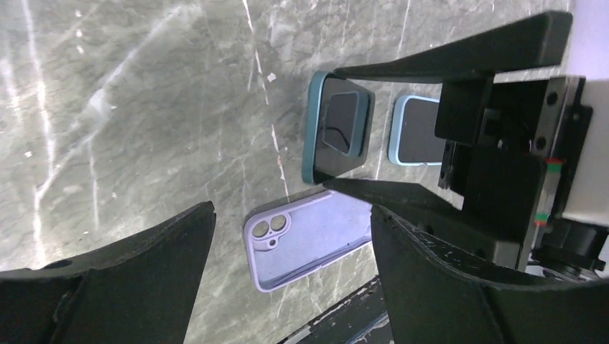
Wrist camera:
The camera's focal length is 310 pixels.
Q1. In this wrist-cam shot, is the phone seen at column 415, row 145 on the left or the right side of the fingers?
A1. right

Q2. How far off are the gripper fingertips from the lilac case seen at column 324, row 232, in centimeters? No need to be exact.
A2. about 17 cm

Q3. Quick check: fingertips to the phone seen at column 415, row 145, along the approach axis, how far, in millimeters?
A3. about 163 mm

